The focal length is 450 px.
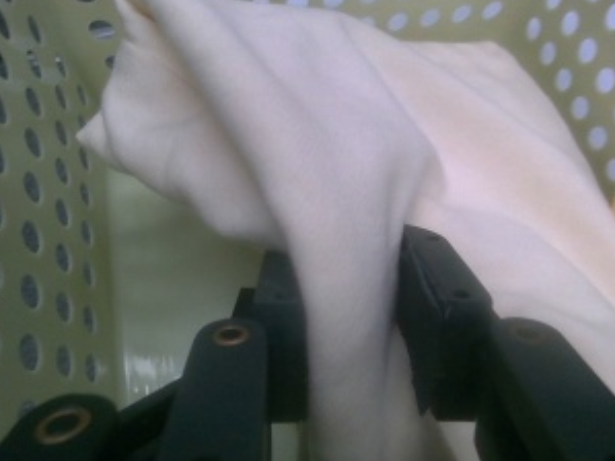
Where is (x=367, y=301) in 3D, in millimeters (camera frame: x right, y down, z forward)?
(11, 13, 82)

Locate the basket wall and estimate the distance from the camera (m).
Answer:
(1, 225), 0.104 m

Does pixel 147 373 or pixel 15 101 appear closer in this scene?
pixel 15 101

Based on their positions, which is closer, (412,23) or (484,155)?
(484,155)

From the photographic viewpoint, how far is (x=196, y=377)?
0.202 feet

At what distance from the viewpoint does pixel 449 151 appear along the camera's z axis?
0.140 metres

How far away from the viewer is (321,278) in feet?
0.269

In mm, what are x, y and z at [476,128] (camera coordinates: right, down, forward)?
(55, -33, 144)

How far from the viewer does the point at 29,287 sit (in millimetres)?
110

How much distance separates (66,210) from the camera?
0.460 feet

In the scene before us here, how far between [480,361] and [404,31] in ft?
0.554

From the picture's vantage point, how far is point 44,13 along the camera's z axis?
5.94 inches

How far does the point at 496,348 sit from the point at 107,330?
127mm

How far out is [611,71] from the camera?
0.162 meters

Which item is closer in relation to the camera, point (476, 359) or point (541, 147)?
point (476, 359)

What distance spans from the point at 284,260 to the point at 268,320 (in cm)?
1.8

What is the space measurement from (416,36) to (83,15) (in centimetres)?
13.7

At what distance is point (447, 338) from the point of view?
7.3 centimetres
